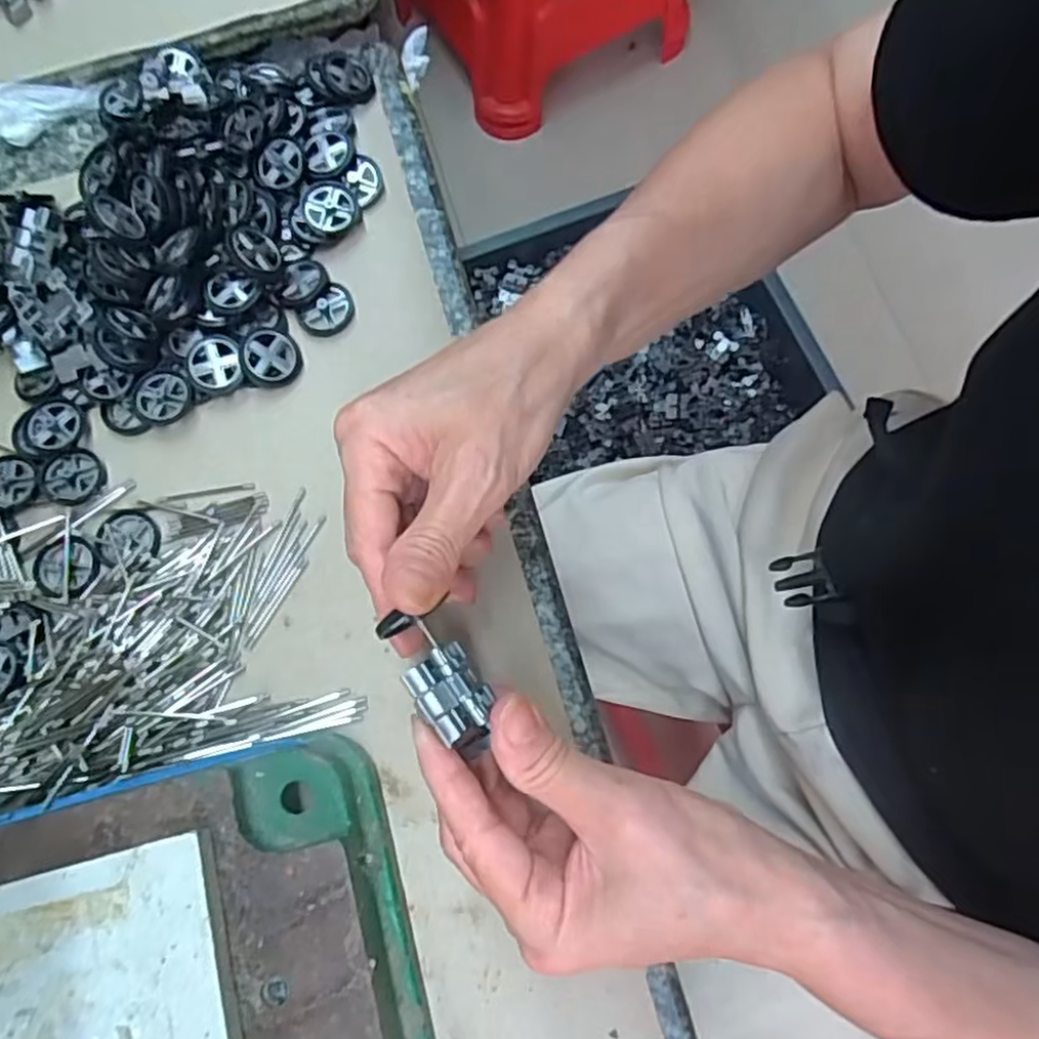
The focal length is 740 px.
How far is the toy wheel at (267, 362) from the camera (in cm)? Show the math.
Endpoints: (240, 359), (302, 359)
Physical size ≈ 2.9 cm
Size in the image = 302 - 240 = 62 px
Distance from the camera = focal length · physical size / size in the image = 740 · 2.9 / 62 = 34.6 cm
